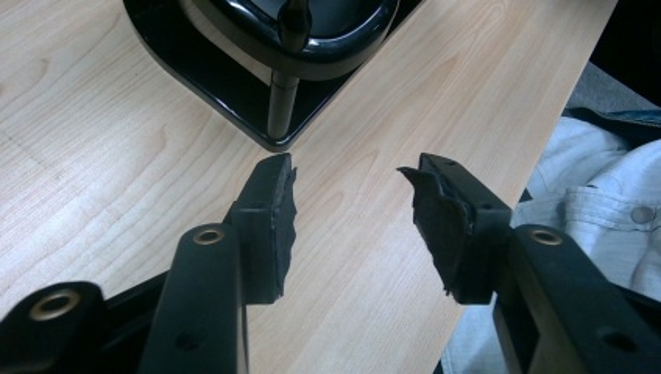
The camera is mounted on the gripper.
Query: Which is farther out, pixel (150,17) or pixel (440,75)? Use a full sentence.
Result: Between pixel (440,75) and pixel (150,17), the one that lies farther from the camera is pixel (440,75).
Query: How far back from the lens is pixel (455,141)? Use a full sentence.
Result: From the look of it, pixel (455,141) is 303 mm from the camera.
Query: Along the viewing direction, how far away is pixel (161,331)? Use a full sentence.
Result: Seen from the camera, pixel (161,331) lies at a depth of 53 mm.
